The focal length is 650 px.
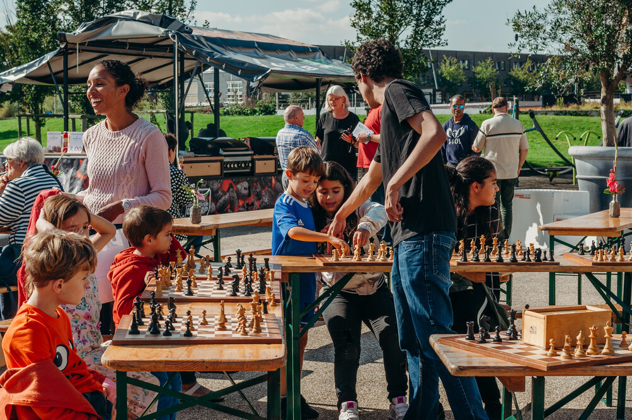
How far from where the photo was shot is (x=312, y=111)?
46.7 meters

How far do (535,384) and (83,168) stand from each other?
388 inches

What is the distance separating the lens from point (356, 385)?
4520 mm

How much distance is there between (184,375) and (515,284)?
4.43 m

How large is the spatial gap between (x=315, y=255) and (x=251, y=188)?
8702mm

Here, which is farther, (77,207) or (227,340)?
(77,207)

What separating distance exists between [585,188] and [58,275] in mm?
8606

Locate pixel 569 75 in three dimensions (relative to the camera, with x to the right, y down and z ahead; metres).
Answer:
(7.78, -4.10, 19.97)

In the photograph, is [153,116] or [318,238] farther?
[153,116]

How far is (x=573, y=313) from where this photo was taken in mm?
2408

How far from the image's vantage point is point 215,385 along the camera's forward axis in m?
4.51

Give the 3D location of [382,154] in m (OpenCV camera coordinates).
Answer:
(0.33, -0.27, 3.23)

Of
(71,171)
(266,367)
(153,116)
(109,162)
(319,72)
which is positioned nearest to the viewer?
(266,367)

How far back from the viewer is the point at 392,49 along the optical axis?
3217mm

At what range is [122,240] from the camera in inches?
152

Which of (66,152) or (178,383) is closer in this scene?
(178,383)

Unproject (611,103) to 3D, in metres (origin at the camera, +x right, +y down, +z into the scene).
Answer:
(8.96, -3.24, 19.77)

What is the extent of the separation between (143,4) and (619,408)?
24.1 m

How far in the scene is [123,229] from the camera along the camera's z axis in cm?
348

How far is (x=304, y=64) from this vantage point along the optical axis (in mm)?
14562

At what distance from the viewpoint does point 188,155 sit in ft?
38.4

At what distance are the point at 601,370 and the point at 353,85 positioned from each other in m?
14.7

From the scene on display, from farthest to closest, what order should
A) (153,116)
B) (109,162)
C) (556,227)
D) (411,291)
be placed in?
(153,116) > (556,227) > (109,162) > (411,291)
